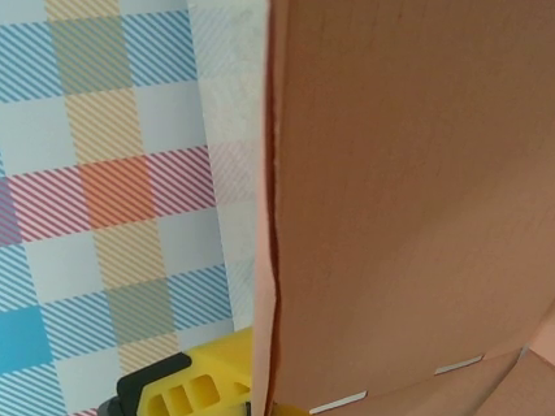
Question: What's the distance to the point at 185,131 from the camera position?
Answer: Approximately 69.9 centimetres.

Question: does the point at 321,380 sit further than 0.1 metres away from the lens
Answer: Yes.

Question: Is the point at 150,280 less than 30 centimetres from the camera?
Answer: No.

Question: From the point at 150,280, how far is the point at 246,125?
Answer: It's about 33.1 centimetres.

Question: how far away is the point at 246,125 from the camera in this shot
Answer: Roughly 48.1 centimetres from the viewpoint.

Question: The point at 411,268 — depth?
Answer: Roughly 11.9 centimetres from the viewpoint.

